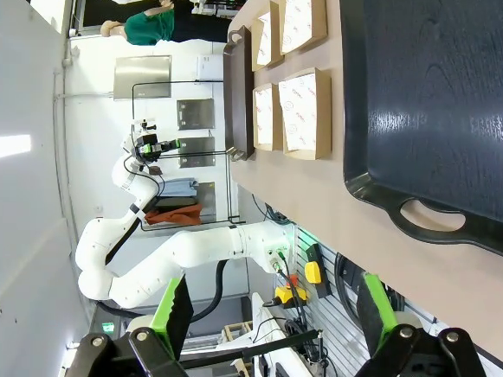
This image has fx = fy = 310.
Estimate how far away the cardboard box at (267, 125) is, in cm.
71.1
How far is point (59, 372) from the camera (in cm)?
247.5
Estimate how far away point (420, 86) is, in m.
0.28
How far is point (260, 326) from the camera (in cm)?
117.9
